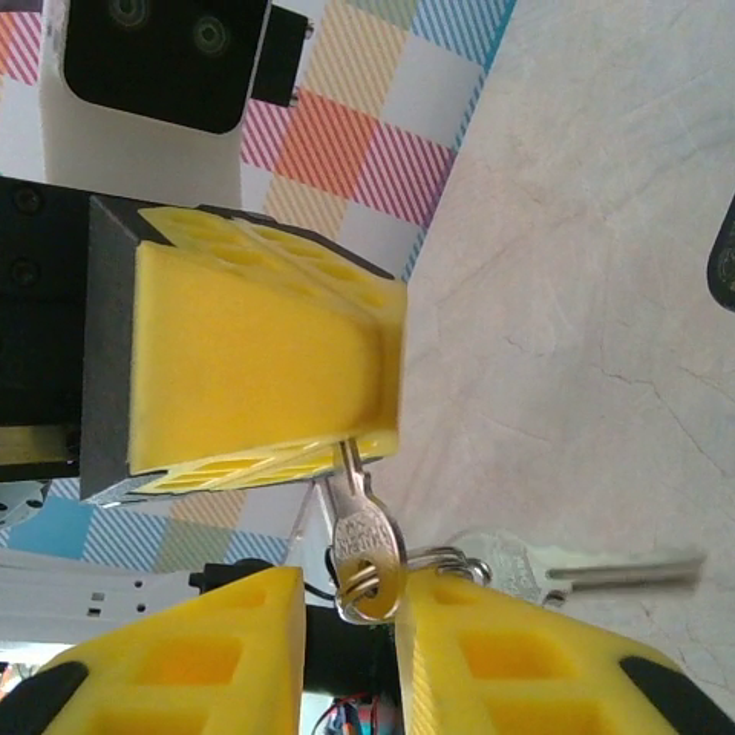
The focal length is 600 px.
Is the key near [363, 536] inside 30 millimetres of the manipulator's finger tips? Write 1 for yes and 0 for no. 1
